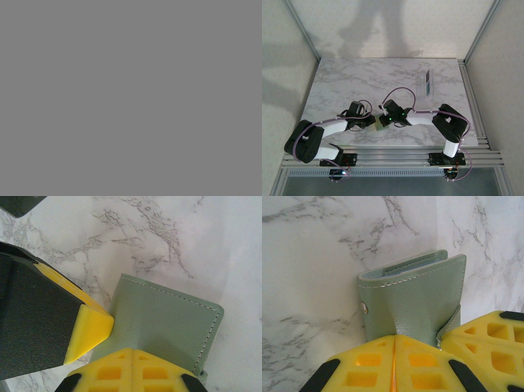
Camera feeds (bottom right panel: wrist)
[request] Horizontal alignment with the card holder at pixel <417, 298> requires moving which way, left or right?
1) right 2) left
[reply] 1) right
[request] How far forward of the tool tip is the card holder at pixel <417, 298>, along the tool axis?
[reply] 0.007m
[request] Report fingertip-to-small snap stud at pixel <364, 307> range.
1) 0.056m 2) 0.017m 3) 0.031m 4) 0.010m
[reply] 3) 0.031m
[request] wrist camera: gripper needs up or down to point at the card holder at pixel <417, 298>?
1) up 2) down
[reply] 1) up
